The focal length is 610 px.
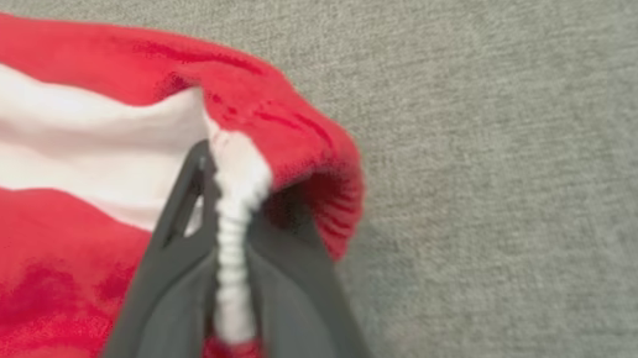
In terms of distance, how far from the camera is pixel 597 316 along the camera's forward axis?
109 mm

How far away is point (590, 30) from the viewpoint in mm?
136

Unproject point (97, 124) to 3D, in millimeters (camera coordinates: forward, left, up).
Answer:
(138, 52, 13)

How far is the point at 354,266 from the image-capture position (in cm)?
12.1

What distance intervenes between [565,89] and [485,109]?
0.016m

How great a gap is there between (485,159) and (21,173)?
4.23 inches

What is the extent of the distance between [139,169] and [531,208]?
81 mm

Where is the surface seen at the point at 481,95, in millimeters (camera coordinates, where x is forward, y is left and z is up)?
(133, -33, 18)

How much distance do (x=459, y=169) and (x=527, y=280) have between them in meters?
0.024

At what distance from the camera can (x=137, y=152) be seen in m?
0.137

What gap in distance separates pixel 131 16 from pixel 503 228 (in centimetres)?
12.2

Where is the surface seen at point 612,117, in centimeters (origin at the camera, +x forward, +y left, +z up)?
(12.5, -5.5, 1.2)

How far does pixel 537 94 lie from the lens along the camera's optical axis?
0.131 meters

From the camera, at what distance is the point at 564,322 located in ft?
0.358

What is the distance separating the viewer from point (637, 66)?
12.9 centimetres

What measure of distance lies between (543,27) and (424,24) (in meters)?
0.025

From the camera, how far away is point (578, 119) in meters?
0.126

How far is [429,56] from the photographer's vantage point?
142mm
